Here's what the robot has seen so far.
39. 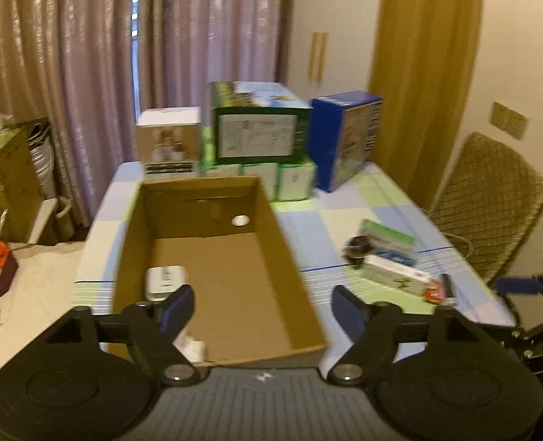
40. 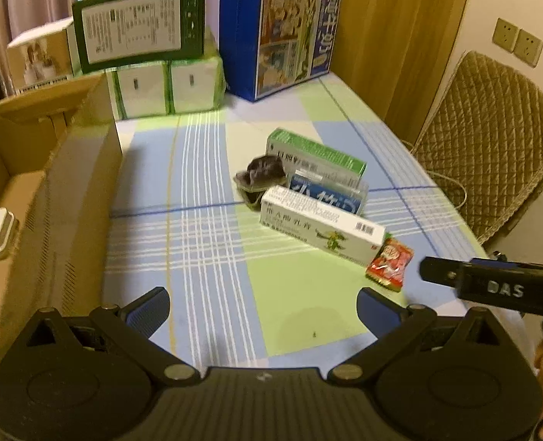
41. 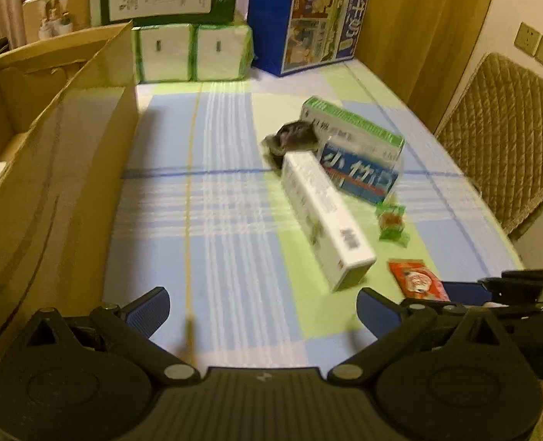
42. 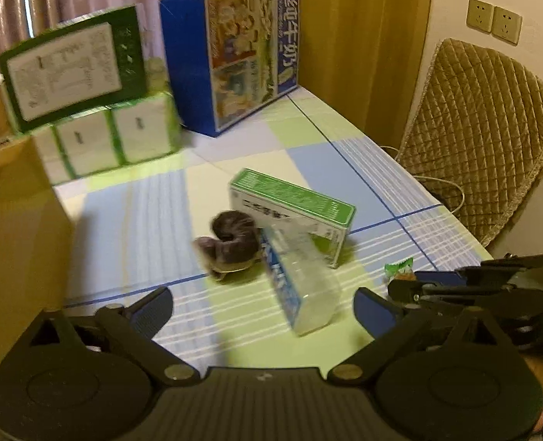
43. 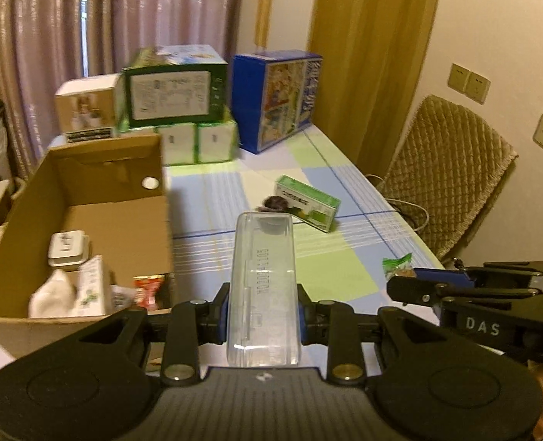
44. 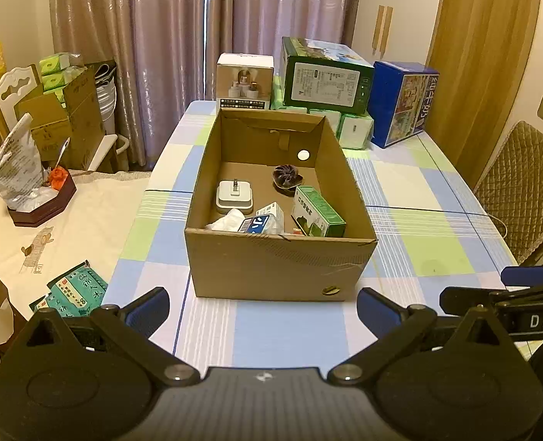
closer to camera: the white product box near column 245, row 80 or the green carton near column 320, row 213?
the green carton

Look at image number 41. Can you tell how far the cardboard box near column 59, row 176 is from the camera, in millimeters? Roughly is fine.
122 mm

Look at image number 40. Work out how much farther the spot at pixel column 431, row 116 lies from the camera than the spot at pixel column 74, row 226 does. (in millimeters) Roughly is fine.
612 mm

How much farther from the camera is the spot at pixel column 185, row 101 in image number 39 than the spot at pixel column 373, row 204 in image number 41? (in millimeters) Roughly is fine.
1157 mm

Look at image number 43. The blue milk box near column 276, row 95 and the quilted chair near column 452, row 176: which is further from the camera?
the quilted chair

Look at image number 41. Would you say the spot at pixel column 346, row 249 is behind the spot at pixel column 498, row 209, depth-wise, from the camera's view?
no

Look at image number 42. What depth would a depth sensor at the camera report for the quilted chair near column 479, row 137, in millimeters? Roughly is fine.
575 mm

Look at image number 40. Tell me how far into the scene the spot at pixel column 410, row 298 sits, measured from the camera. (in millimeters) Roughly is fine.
265 mm

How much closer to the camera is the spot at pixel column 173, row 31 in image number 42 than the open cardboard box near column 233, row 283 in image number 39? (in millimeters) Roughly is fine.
136 mm

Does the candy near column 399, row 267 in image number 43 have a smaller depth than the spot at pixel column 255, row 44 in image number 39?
yes

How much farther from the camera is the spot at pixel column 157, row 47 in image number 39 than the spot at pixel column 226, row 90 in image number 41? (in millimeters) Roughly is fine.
791 mm

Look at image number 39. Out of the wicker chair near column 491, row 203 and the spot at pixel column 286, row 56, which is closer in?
the wicker chair near column 491, row 203

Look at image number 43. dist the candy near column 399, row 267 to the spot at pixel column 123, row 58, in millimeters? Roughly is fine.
1588 mm

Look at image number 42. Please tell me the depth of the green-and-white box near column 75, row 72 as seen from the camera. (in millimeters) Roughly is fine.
262 mm

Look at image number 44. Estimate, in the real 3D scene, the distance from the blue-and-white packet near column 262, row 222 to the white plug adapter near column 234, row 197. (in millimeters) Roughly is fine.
122 mm

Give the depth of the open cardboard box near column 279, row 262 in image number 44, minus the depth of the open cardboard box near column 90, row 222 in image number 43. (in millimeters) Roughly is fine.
-112 mm

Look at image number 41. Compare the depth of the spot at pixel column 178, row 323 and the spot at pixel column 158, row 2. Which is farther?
the spot at pixel column 158, row 2

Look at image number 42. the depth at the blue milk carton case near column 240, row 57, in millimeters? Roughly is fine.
396 mm

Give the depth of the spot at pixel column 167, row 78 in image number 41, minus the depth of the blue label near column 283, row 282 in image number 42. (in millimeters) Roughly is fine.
182 mm

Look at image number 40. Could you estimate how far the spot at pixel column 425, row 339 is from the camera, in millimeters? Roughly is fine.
75 mm

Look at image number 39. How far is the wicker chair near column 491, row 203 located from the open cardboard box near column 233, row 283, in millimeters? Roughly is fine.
941 mm

